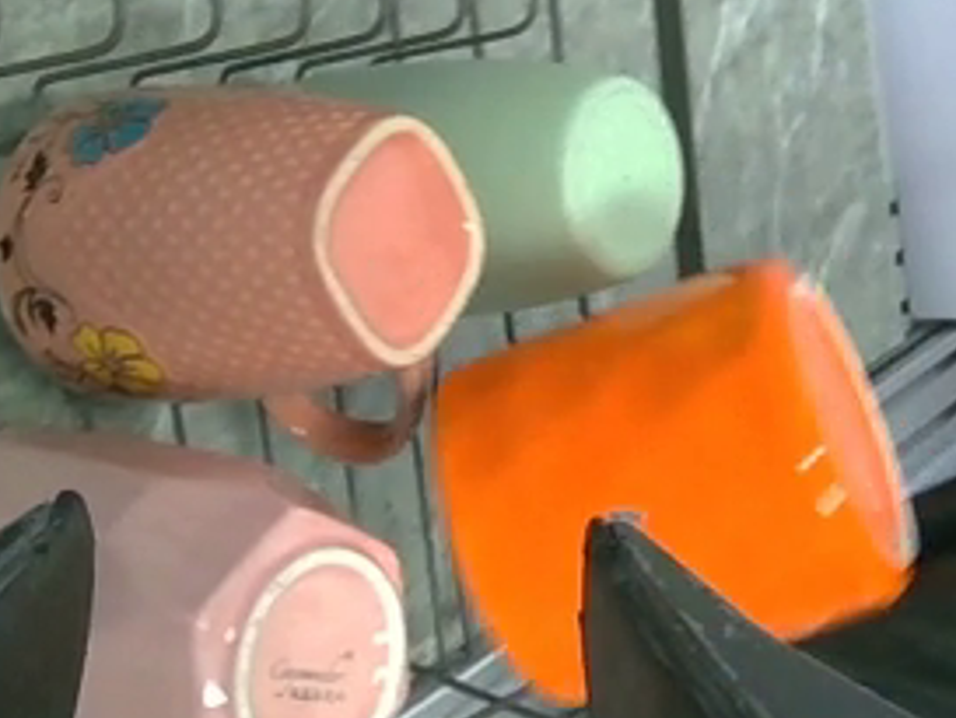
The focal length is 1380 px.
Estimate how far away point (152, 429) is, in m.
0.408
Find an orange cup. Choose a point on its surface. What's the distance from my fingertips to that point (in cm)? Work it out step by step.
Where the fingertips would meet: pixel (336, 543), depth ≈ 14.9 cm
Orange cup: pixel (702, 408), depth ≈ 29.0 cm
Forward = object depth - fingertip depth = 29.0 - 14.9 = 14.1 cm
Right of the fingertips ≈ 7.2 cm
Down from the fingertips ≈ -1.2 cm
Distance = √(forward² + right² + down²) = √(14.1² + 7.2² + (-1.2)²) = 15.9 cm
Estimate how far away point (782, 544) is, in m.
0.286
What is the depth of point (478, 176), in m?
0.342
